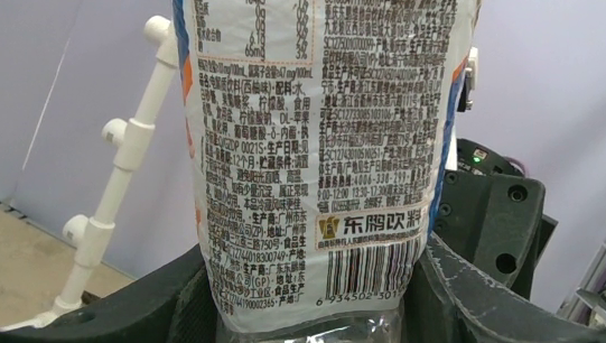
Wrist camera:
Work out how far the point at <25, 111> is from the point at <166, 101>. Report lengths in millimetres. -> approx 258 millimetres
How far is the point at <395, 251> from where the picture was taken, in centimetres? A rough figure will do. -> It's about 9 centimetres away.
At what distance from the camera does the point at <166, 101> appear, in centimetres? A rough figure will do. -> Approximately 91 centimetres.
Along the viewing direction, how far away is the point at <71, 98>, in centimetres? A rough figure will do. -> Looks like 95 centimetres.
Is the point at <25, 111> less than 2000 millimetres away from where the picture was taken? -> yes
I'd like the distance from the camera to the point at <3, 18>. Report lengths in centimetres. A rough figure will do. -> Depth: 79 centimetres.
